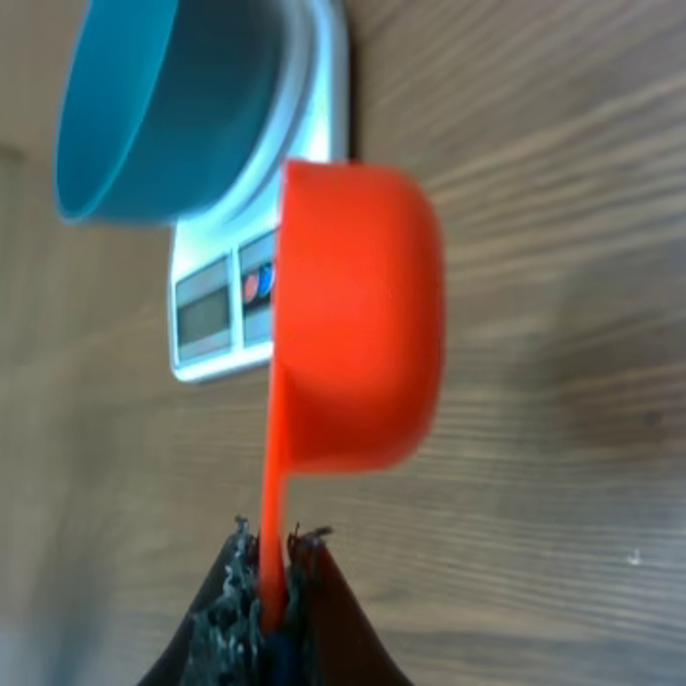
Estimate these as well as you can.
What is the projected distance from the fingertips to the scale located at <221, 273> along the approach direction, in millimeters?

Roughly 252 mm.

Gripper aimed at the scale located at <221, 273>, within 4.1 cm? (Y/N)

N.

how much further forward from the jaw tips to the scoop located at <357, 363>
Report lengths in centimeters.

Roughly 0.7 cm.

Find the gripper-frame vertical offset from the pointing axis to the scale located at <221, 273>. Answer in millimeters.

37 mm down.

